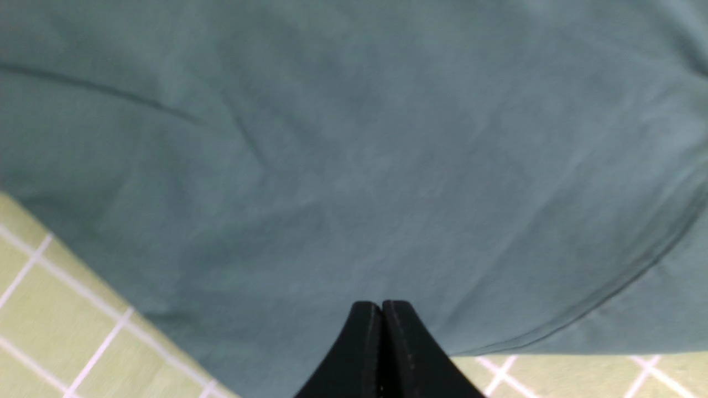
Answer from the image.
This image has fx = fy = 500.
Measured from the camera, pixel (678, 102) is 21 centimetres away.
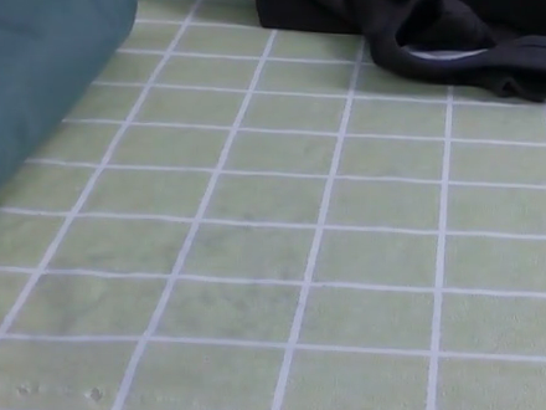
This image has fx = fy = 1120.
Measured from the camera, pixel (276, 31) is 60 centimetres away.
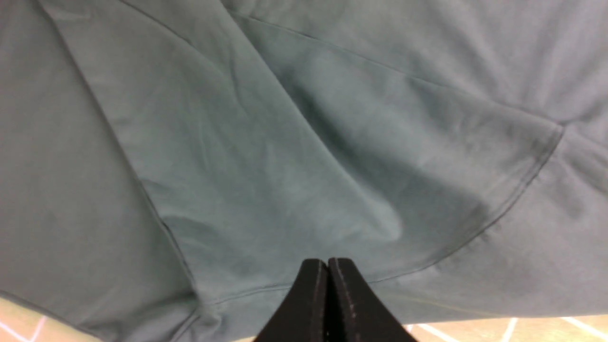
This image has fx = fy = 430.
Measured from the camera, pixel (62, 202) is 27 centimetres away.
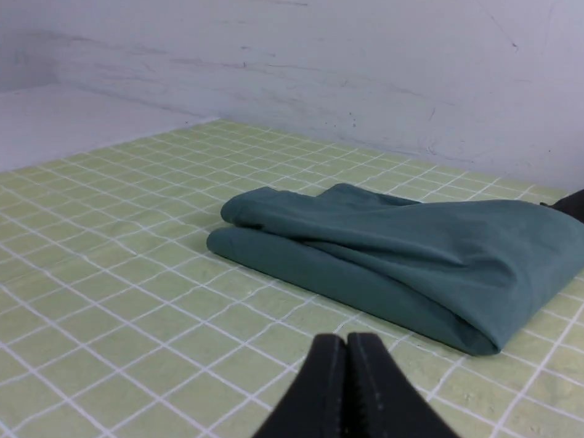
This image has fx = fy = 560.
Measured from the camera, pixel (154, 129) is 102 centimetres away.
